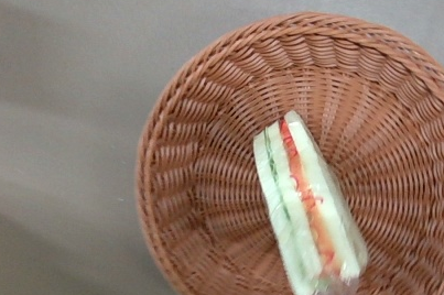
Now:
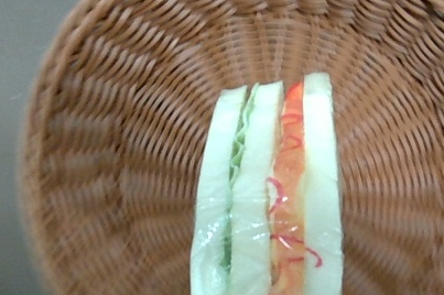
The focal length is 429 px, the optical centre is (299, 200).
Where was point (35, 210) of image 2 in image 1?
[168, 266]
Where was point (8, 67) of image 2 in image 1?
[109, 182]
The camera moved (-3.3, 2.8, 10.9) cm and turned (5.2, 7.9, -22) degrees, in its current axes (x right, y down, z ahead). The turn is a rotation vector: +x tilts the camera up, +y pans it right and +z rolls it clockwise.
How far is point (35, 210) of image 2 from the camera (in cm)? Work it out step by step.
In image 1: (168, 266)
Lens distortion: small
With the camera's turn undone = (168, 266) rotated by (-5.2, -7.9, 22) degrees = (75, 241)
Shift in x = 75 - 35 = 40 px
Pixels from centre = 75 - 299 = -224 px
Depth = (focal length · move right - pixels from centre · move ahead) / shift = (429 · (-3.3) - (-224) · 10.9) / 40 = (-1415.7 - (-2441.6)) / 40 = 1025.9 / 40 = 25.6 cm
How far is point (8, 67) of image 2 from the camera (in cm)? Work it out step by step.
In image 1: (109, 182)
Lens distortion: small
With the camera's turn undone = (109, 182) rotated by (-5.2, -7.9, 22) degrees = (51, 134)
Shift in y = 134 - 67 = 67 px
Pixels from centre = 134 - 200 = -66 px
Depth = (focal length · move down - pixels from centre · move ahead) / shift = (429 · 2.8 - (-66) · 10.9) / 67 = (1201.2 - (-719.4)) / 67 = 1920.6 / 67 = 28.7 cm
